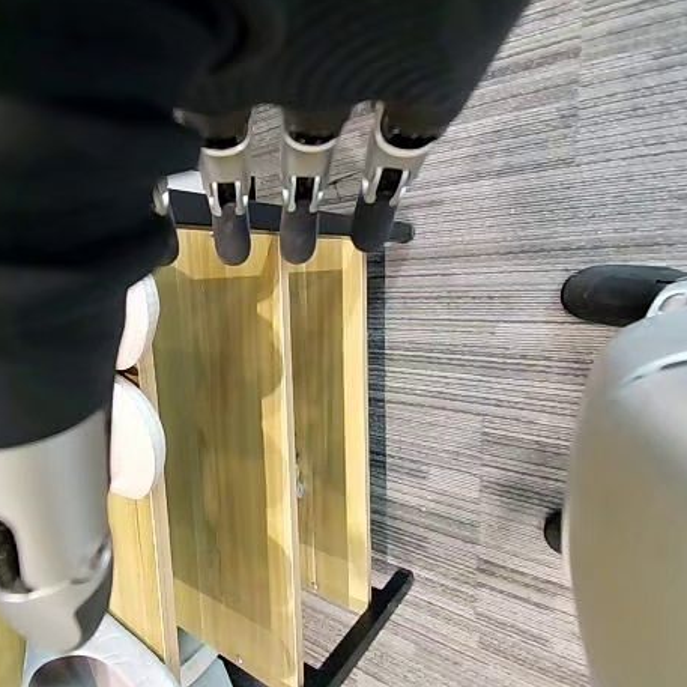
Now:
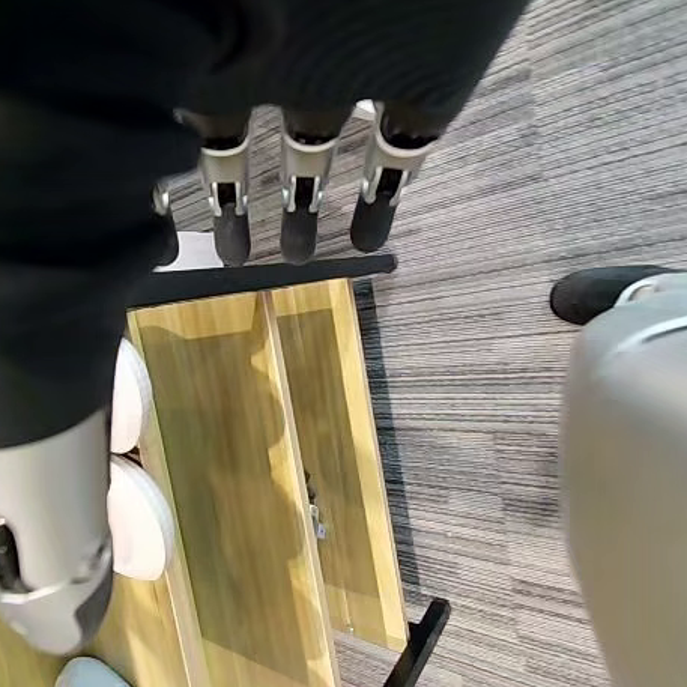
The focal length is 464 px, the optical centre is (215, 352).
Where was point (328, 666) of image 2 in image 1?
[292, 615]
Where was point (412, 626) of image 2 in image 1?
[375, 591]
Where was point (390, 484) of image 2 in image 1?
[373, 455]
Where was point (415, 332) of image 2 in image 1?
[421, 307]
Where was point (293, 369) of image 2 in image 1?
[295, 327]
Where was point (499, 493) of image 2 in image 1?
[479, 475]
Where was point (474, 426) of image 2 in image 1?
[464, 406]
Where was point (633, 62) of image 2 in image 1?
[685, 54]
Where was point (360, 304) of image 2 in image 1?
[370, 272]
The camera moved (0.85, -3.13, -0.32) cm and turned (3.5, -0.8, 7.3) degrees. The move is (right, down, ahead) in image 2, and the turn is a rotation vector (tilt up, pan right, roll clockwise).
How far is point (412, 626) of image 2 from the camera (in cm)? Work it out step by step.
In image 1: (375, 591)
Lens distortion: small
Corrected for the turn = (375, 591) rotated by (-3.5, 0.8, -7.3) degrees = (420, 606)
Shift in y = 606 - 626 = -20 px
Pixels from centre = 606 - 352 = 254 px
Depth = (focal length * move down - pixels from centre * move ahead) / shift = (464 * (-3.13) - 254 * (-0.32)) / (-20) = (-1452.32 - (-81.28)) / (-20) = -1371.04 / (-20) = 68.6 cm
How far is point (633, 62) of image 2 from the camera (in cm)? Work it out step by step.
In image 1: (685, 54)
Lens distortion: too large to triangulate
Estimated depth: about 45.5 cm
